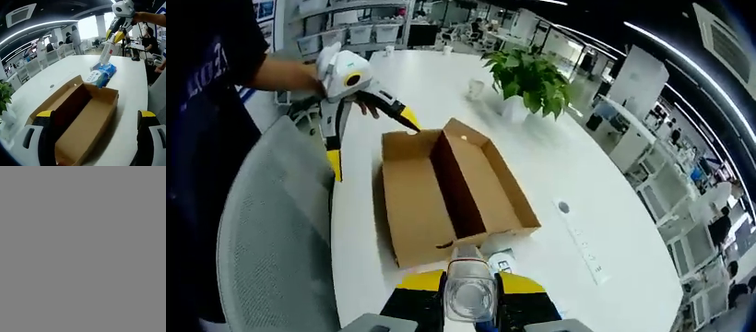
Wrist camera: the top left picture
Depth to point <77, 25>, please.
Its depth is about 455cm.

Find the distance between the open cardboard shoe box seen at <84, 121> and the blue wipes packs seen at <100, 75>.
roughly 23cm

What depth would a depth sensor at the camera report for the open cardboard shoe box seen at <84, 121>?
Approximately 26cm.

For my depth test, please say which of point <143, 65> and point <44, 31> is the farther object.
It would be point <44, 31>.

What is the direct line distance between point <118, 97> and point <90, 62>?
Estimated: 56cm.

From where this photo was taken, how far away is the blue wipes packs seen at <100, 75>?
Somewhere near 37cm.

Work out how far point <112, 33> is from the camera's viewpoint.
It's 20cm away.

Is point <117, 103> nearer the camera than point <90, 62>, or is it the reverse?
That would be point <117, 103>.

